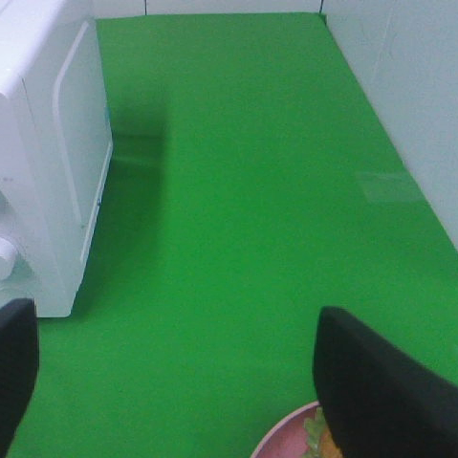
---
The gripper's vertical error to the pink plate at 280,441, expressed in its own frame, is 21 cm down.
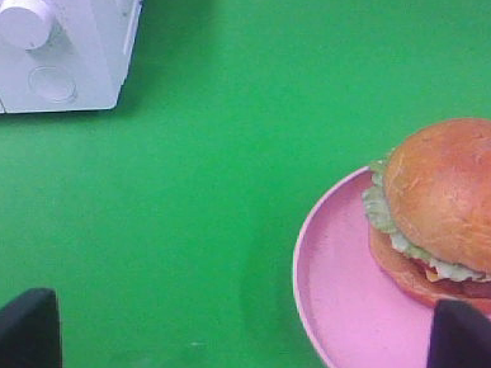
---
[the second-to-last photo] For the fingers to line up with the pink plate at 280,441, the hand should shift 8 cm to the right.
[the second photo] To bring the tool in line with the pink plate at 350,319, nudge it right.
